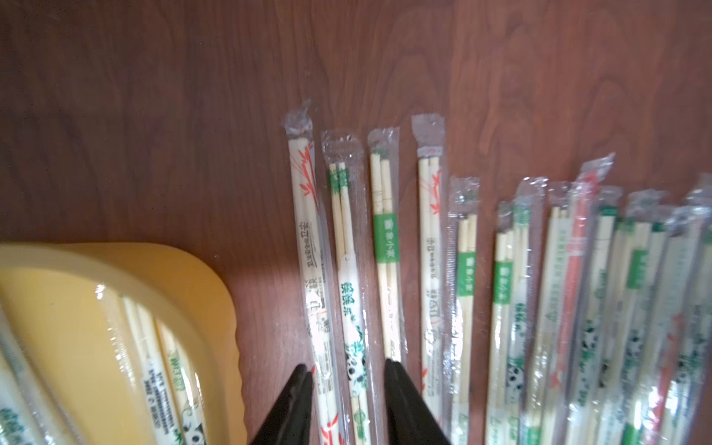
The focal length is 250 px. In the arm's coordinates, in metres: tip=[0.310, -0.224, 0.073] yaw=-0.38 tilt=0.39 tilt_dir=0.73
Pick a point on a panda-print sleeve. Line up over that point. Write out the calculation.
Panda-print sleeve: at (348, 293)
Going straight down, the gripper lands at: (334, 302)
Gap right in the picture ≈ 0.009 m
Gap up in the picture ≈ 0.006 m
Picture right, in the arm's axes = (cos(yaw), sin(yaw)) = (cos(-0.38), sin(-0.38)) = (0.929, -0.371)
Picture up, in the arm's axes = (-sin(yaw), cos(yaw)) = (0.371, 0.929)
Move = gap right × picture right + gap up × picture up = 0.009 × (0.929, -0.371) + 0.006 × (0.371, 0.929) = (0.011, 0.002) m
New position = tip + move = (0.310, -0.224) + (0.011, 0.002) = (0.321, -0.222) m
Distance to move = √(0.011² + 0.002²) = 0.011 m
Lined up to begin with (within 0.02 m)? 0.011 < 0.02, so yes
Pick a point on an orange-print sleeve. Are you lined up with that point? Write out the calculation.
Orange-print sleeve: at (307, 246)
Going straight down, the gripper lands at: (334, 302)
Gap right in the picture ≈ -0.015 m
Gap up in the picture ≈ 0.034 m
Picture right, in the arm's axes = (cos(yaw), sin(yaw)) = (cos(-0.38), sin(-0.38)) = (0.929, -0.371)
Picture up, in the arm's axes = (-sin(yaw), cos(yaw)) = (0.371, 0.929)
Move = gap right × picture right + gap up × picture up = -0.015 × (0.929, -0.371) + 0.034 × (0.371, 0.929) = (-0.001, 0.037) m
New position = tip + move = (0.310, -0.224) + (-0.001, 0.037) = (0.309, -0.187) m
Distance to move = √((-0.001)² + 0.037²) = 0.037 m
Lined up (within 0.02 m)? 0.037 ≥ 0.02, so no
